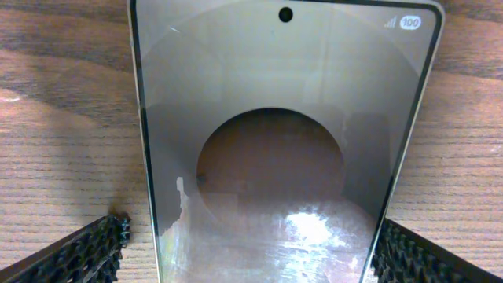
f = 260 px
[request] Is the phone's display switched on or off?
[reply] The display appears to be on, since a status icon is lit in its top corner.
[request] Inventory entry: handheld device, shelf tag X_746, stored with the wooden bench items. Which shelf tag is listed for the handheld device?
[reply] The listed shelf tag is X_746.
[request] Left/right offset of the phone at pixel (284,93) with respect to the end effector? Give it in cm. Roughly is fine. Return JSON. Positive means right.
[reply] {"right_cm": 1}
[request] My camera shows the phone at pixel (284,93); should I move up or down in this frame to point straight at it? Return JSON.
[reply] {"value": "up"}
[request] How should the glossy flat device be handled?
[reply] Gently by its edges, without pressing the glass.
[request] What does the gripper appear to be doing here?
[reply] It seems to be gripping or positioning itself around a phone over a wooden surface.
